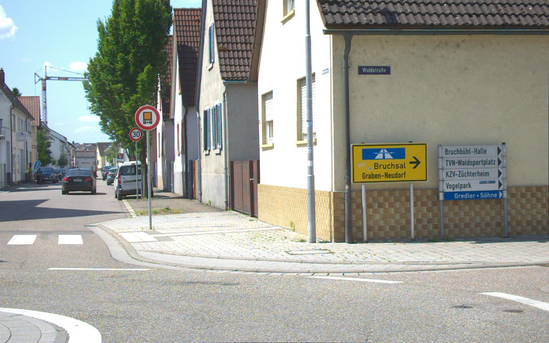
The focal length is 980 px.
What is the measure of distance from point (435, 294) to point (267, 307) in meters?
2.04

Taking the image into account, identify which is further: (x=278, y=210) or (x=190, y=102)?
(x=190, y=102)

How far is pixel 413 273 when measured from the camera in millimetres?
13831

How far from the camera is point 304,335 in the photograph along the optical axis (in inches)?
324

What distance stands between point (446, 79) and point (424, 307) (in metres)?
8.50

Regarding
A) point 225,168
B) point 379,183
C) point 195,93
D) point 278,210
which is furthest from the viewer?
point 195,93

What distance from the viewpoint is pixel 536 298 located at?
10.4 m

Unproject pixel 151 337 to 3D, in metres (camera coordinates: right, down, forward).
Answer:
(-1.00, 1.40, 8.10)

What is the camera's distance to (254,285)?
1230 centimetres

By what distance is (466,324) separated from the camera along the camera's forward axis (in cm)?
876

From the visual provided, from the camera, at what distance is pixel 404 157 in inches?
681

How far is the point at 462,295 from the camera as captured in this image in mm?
10664

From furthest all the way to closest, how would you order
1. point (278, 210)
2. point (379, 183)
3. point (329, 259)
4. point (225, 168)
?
point (225, 168), point (278, 210), point (379, 183), point (329, 259)

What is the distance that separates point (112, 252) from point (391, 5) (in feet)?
22.0

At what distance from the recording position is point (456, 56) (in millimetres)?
17757

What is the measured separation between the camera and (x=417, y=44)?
17613mm

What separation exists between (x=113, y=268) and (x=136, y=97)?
30.3 meters

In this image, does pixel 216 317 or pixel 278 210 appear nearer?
pixel 216 317

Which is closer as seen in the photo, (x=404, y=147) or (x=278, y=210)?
(x=404, y=147)

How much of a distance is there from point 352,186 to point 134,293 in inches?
266

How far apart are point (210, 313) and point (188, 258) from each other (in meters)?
6.69

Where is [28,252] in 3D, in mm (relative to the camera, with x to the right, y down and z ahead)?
(-4363, 1498, 17526)

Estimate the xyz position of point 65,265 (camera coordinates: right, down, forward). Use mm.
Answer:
(-3216, 1507, 15231)
